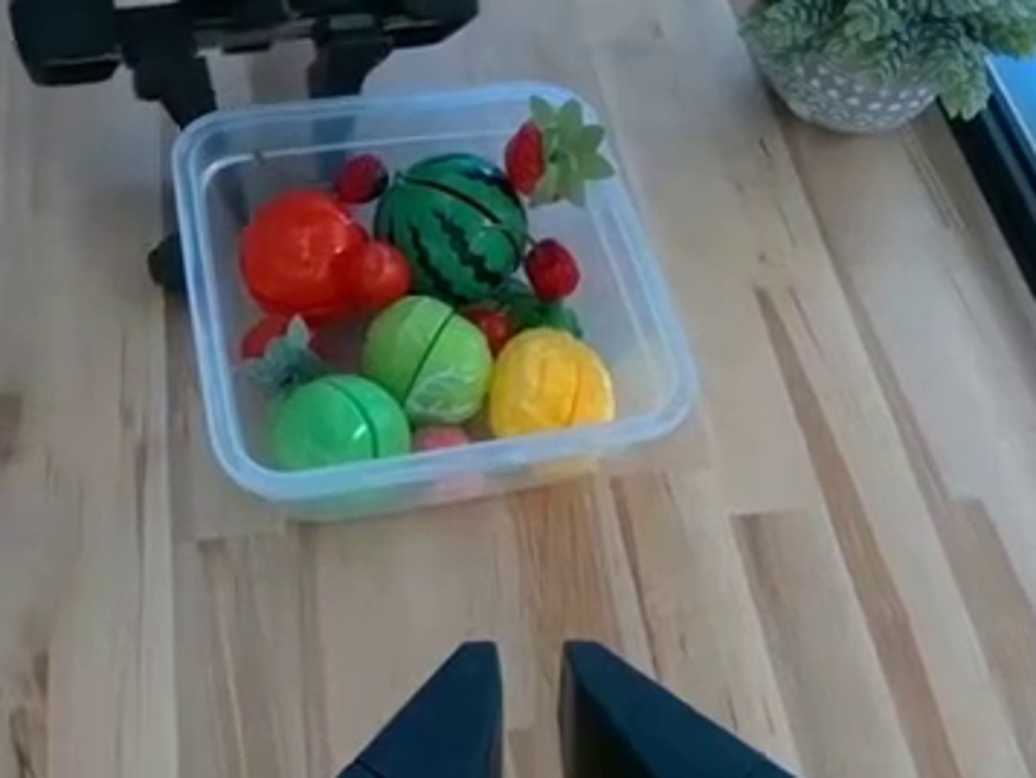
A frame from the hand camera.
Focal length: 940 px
estimated width of the striped dark green melon located at (451, 210) = 0.053 m.
depth reading for the potted plant located at (863, 53) = 0.435 m.
range the strawberry located at (547, 259) to the potted plant located at (863, 53) = 0.189 m.
